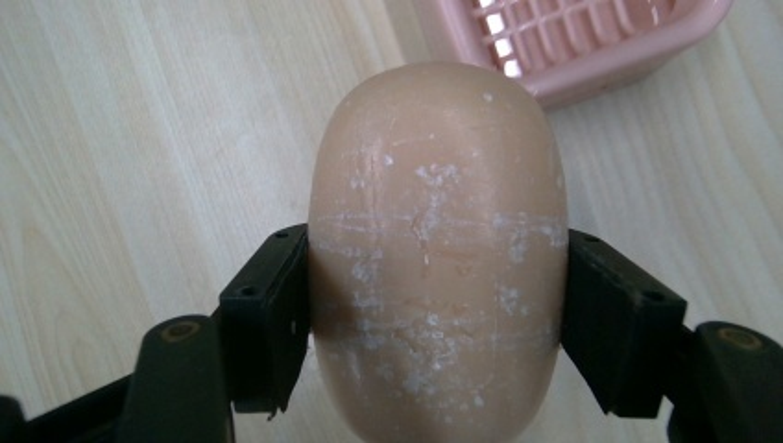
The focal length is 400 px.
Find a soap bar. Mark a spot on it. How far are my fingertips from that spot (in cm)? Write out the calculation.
Where the fingertips would meet: pixel (422, 252), depth: about 11.2 cm
Soap bar: pixel (438, 224), depth: about 6.9 cm
Forward = object depth - fingertip depth = 6.9 - 11.2 = -4.3 cm
Right of the fingertips: about -0.1 cm
Down from the fingertips: about -0.8 cm
Total distance = sqrt(forward^2 + right^2 + down^2) = sqrt((-4.3)^2 + (-0.1)^2 + (-0.8)^2) = 4.4 cm
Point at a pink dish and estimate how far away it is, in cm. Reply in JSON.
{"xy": [577, 47], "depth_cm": 12.0}
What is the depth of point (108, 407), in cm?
6.1
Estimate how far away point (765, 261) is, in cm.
14.8
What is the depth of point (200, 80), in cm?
15.7
